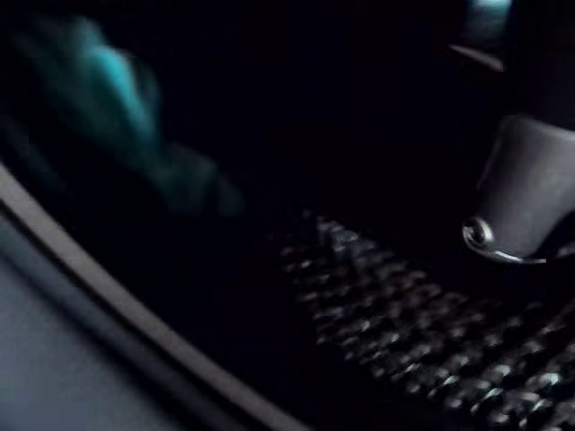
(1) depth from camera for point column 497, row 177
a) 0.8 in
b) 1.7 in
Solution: b
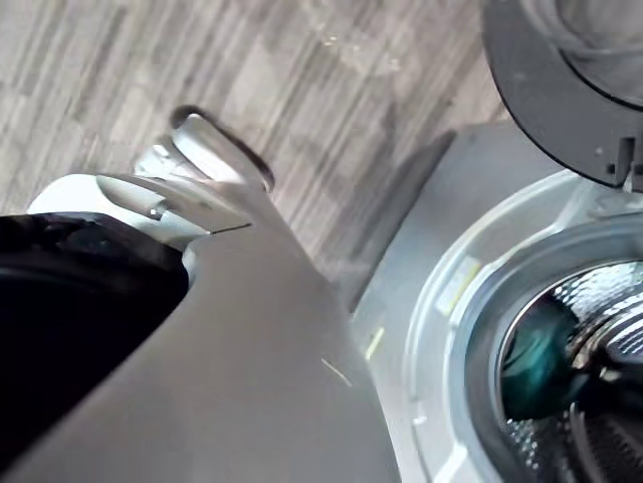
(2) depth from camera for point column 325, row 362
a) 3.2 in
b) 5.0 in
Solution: a
